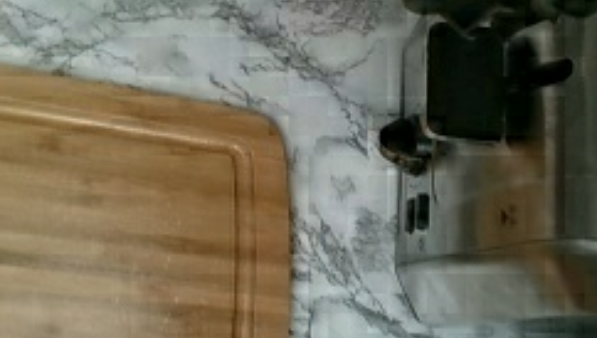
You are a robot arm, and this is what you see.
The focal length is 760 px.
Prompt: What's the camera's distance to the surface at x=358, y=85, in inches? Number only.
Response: 15.8

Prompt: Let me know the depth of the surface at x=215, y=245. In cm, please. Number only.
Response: 35.6

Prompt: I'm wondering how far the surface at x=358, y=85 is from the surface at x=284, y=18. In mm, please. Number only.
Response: 52

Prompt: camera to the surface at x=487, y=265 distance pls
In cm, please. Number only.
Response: 26.7

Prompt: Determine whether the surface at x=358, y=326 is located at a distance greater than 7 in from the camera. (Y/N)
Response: Y.

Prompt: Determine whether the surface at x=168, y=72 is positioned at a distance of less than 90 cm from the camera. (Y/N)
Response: Y.

